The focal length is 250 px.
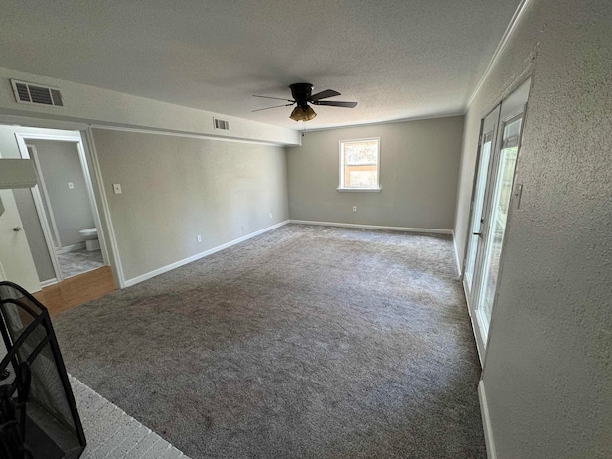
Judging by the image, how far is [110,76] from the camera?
2.34 meters

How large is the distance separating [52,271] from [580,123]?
210 inches

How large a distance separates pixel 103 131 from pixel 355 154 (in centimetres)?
454

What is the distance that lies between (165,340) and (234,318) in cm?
62

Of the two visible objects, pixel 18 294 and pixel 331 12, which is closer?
pixel 18 294

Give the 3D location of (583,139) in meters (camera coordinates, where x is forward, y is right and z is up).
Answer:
(0.72, 0.81, 0.26)

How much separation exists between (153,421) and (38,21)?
2.45 metres

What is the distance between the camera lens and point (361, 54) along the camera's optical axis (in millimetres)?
2025

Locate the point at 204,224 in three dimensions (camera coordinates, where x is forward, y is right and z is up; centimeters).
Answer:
(450, -180, 10)

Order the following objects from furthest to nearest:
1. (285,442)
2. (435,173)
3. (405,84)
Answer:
(435,173) > (405,84) > (285,442)

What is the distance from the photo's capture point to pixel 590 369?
61 cm

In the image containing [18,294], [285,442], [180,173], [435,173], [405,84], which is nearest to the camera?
[18,294]

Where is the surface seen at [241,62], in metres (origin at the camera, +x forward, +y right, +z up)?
(2.11, -0.53, 1.40)

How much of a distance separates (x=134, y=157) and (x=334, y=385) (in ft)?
11.8

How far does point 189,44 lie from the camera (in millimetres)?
1797

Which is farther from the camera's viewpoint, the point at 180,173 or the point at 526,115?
the point at 180,173

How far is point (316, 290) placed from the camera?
10.2ft

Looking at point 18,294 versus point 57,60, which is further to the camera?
point 57,60

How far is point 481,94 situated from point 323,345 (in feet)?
10.2

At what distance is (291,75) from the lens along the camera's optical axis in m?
2.44

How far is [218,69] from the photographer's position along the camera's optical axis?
2244 mm

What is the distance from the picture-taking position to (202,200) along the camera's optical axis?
4.40m

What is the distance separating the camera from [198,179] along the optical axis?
14.0ft
